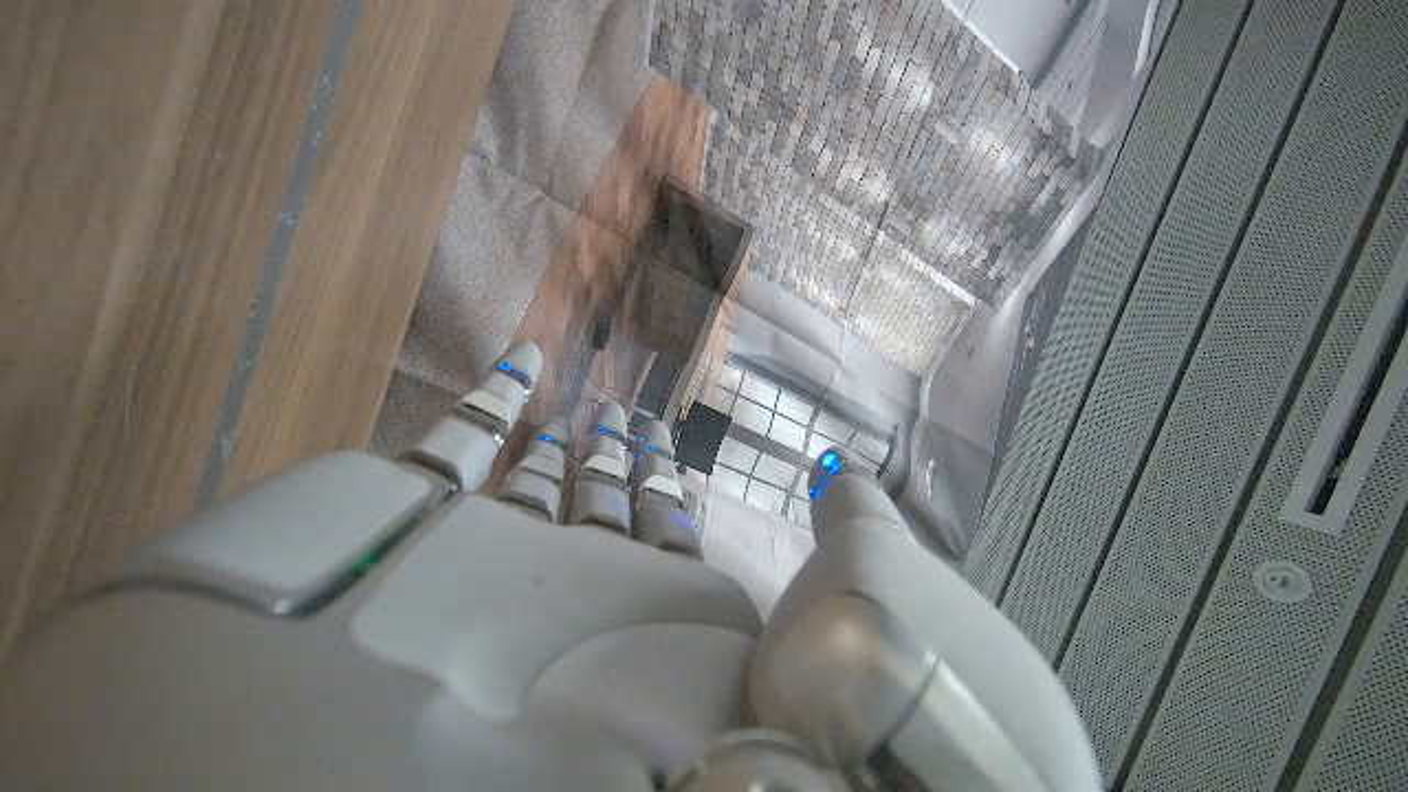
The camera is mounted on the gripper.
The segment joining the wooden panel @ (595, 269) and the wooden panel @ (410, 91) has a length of 24.6 centimetres.
